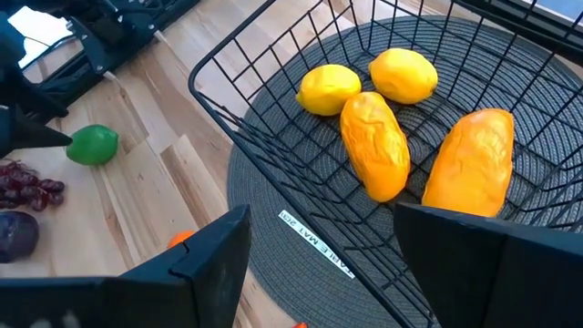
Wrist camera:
Prompt: camera to the spot at x=474, y=291 distance pls
Use cm.
Response: It's roughly 6.5 cm from the lens.

Prompt: Work out which of the spot at x=301, y=14 and the spot at x=260, y=290 is closer to the camera.
Response: The spot at x=260, y=290, it seems.

Prompt: Which is the more faraway one, the spot at x=339, y=156 or the spot at x=508, y=173?
Response: It's the spot at x=339, y=156.

Prompt: In the actual world, the spot at x=260, y=290 is how far from the spot at x=329, y=184? Use cm.
Response: Around 12.7 cm, point to point.

Prompt: Give me the range from the camera to the spot at x=329, y=184. Use cm.
Response: Estimated at 31.3 cm.

